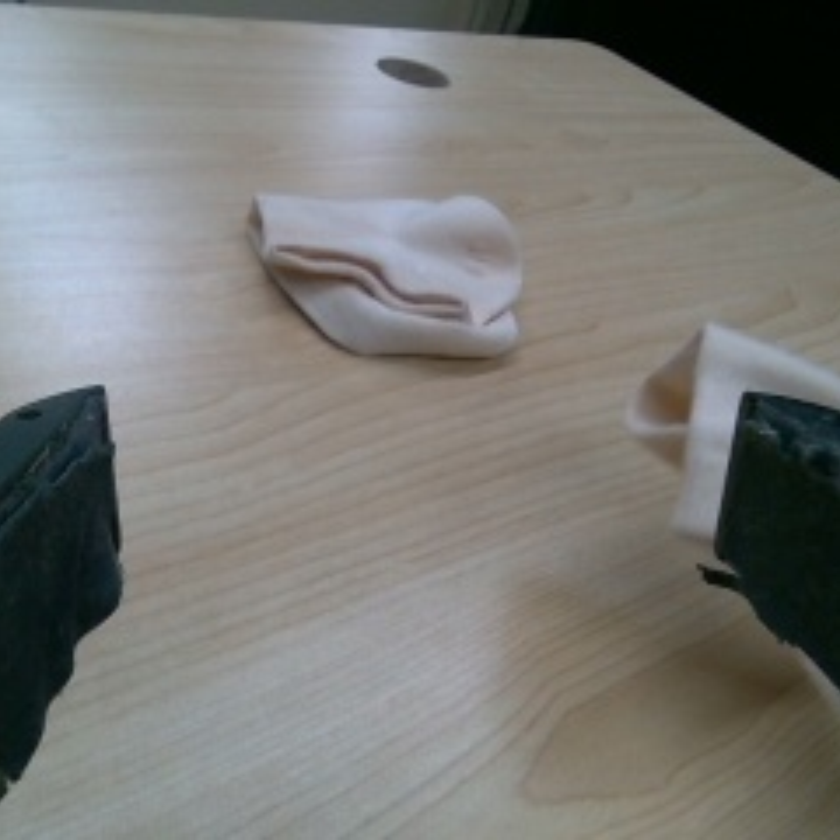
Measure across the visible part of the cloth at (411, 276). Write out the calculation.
Real span ≈ 9.6 cm
Opposite edges: (271, 276), (519, 276)
Span in the image = 519 - 271 = 248 px
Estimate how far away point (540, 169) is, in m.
0.412
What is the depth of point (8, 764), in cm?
7.2
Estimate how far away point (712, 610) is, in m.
0.204
